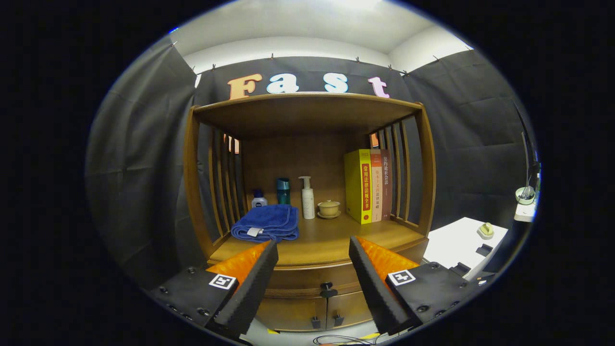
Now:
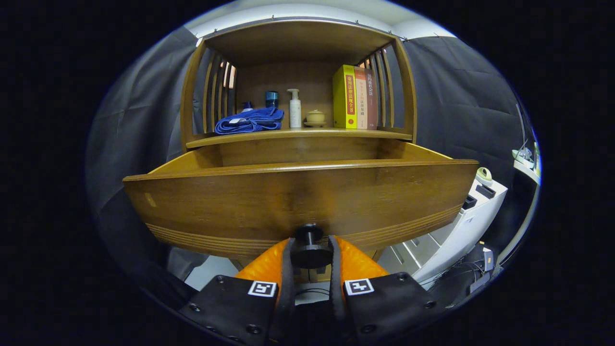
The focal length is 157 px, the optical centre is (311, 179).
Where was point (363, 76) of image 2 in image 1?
[379, 162]
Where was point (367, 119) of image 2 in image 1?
[382, 211]
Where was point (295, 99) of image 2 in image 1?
[307, 188]
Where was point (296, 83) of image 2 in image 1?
[307, 165]
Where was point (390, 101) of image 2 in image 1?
[407, 196]
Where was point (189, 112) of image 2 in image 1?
[201, 226]
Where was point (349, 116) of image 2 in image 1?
[364, 212]
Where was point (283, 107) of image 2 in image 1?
[295, 198]
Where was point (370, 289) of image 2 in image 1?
on the gripper
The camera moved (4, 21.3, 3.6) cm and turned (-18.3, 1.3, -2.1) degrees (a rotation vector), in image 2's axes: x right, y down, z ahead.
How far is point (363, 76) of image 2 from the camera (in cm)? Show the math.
Match in image 1: (379, 162)
Lens distortion: too large to triangulate
Depth ≈ 42.6 cm
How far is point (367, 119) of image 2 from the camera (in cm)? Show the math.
Match in image 1: (382, 211)
Lens distortion: too large to triangulate
Depth ≈ 49.6 cm
